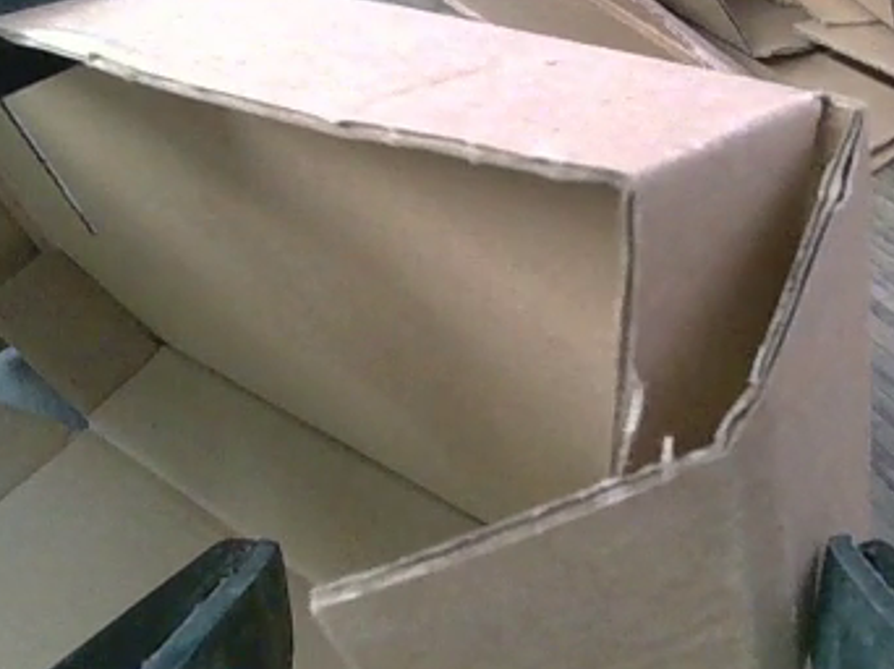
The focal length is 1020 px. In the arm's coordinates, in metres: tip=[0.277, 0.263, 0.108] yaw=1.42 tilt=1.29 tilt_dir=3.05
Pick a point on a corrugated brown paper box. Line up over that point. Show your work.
Corrugated brown paper box: at (581, 552)
Going straight down, the gripper lands: below the picture
Gap right in the picture: about 0.006 m
Gap up in the picture: about -0.007 m (measured in the arm's xy plane; from this camera angle, the point appears above the landing spot)
Picture right, in the arm's axes = (cos(yaw), sin(yaw)) = (cos(1.42), sin(1.42)) = (0.150, 0.989)
Picture up, in the arm's axes = (-sin(yaw), cos(yaw)) = (-0.989, 0.150)
Move = gap right * picture right + gap up * picture up = 0.006 * (0.150, 0.989) + (-0.007) * (-0.989, 0.150) = (0.008, 0.005) m
New position = tip + move = (0.277, 0.263) + (0.008, 0.005) = (0.285, 0.268) m
Distance to move = sqrt(0.008^2 + 0.005^2) = 0.009 m
Already lined up (within 0.02 m)? 0.009 < 0.02, so yes
